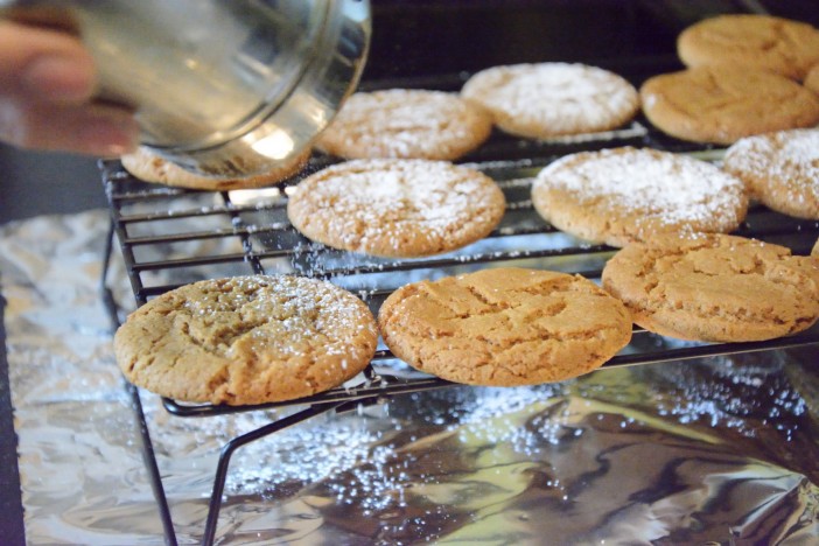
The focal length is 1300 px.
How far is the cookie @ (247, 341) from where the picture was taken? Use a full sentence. The cookie @ (247, 341) is at a depth of 36.7 centimeters.
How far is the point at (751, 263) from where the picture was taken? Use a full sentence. The point at (751, 263) is at a depth of 40.8 centimeters.
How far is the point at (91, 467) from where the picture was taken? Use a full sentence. The point at (91, 467) is at a depth of 40.5 centimeters.
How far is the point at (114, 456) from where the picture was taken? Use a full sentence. The point at (114, 456) is at a depth of 40.9 centimeters.
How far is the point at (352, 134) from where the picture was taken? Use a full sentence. The point at (352, 134) is at a depth of 48.7 centimeters.
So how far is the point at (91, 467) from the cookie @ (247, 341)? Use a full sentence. A string stretched from the point at (91, 467) to the cookie @ (247, 341) would measure 7.7 centimeters.
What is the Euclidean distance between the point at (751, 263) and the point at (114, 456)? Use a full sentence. From the point at (751, 263) to the point at (114, 456) it is 20.9 centimeters.
